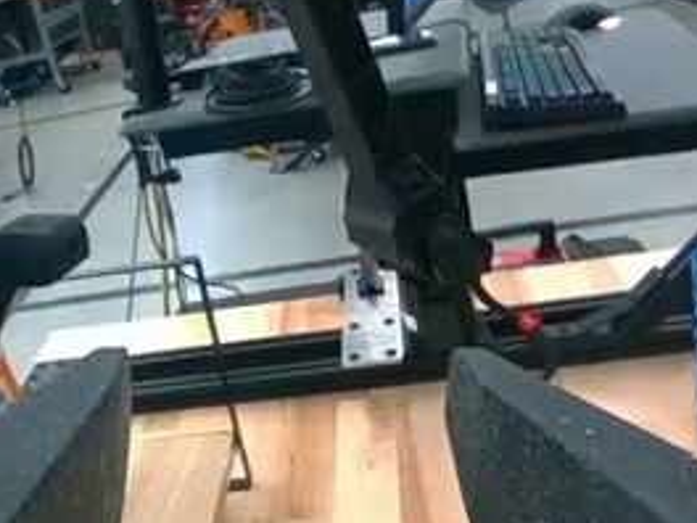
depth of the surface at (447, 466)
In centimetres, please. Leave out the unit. 60.7
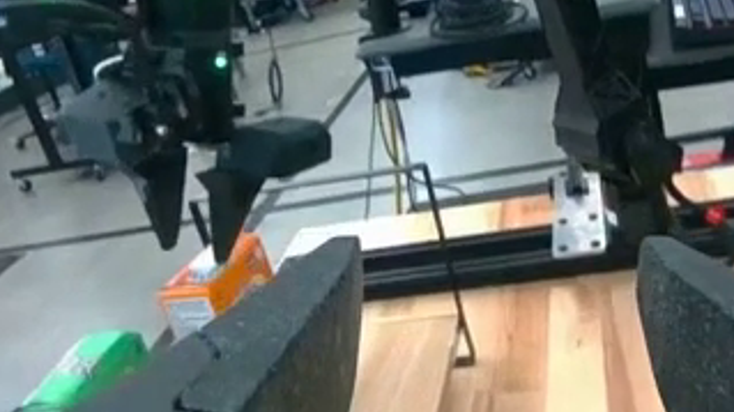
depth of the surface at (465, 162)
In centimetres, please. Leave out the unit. 318.1
